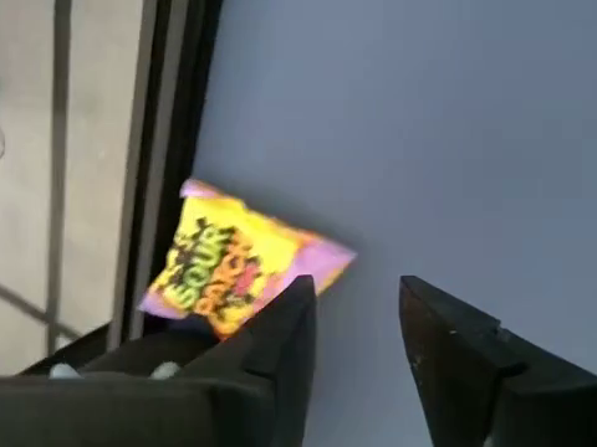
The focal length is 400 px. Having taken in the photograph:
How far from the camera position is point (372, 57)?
130 mm

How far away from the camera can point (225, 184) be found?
169 mm

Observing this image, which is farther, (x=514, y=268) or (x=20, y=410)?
(x=514, y=268)

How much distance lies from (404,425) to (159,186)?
137mm

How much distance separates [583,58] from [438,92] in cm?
3.9

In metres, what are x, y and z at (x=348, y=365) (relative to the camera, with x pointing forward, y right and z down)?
(0.165, 0.021, 0.059)

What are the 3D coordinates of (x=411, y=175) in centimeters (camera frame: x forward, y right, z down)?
(13.5, 3.8, -1.6)

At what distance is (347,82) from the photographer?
0.446ft

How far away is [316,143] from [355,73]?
28mm

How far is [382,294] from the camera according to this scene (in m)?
0.15

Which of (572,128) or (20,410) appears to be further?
(572,128)

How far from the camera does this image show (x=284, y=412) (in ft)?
0.21

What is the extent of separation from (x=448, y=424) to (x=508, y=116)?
89mm

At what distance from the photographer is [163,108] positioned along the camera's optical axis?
0.15 m

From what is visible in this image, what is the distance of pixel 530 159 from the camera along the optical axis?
117 mm

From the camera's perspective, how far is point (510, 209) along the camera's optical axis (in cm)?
12.2

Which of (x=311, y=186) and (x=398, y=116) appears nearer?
(x=398, y=116)

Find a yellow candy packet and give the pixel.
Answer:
(236, 263)
